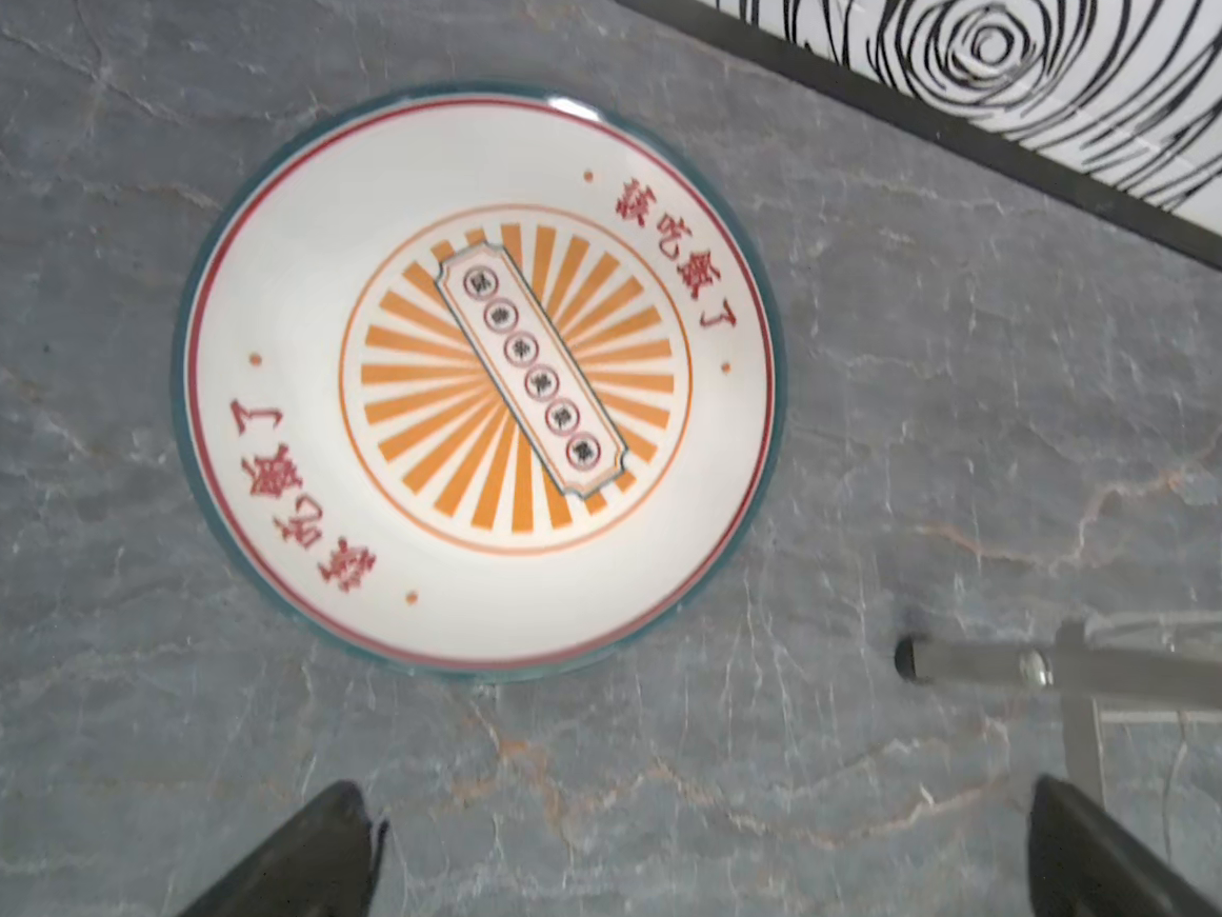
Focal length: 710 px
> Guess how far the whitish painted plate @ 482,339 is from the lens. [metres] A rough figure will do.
0.26
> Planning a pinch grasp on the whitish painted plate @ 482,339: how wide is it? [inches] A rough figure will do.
8
